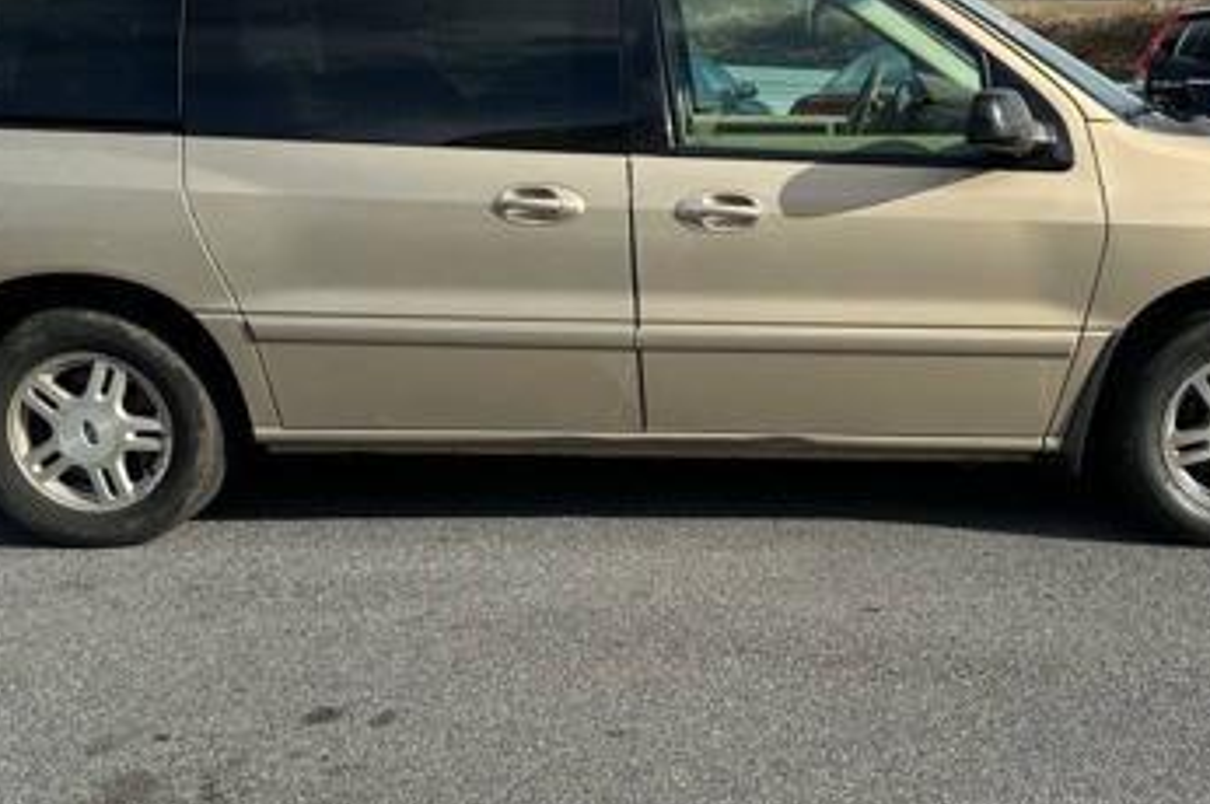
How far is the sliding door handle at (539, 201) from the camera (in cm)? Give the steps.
Opposite edges: (492, 203), (586, 203)
True span ~ 26.5 cm
Span in pixels = 586 - 492 = 94 px
Focal length ~ 1580 px
Distance = focal length * true span / span in pixels = 1580 * 26.5 / 94 = 445.4 cm
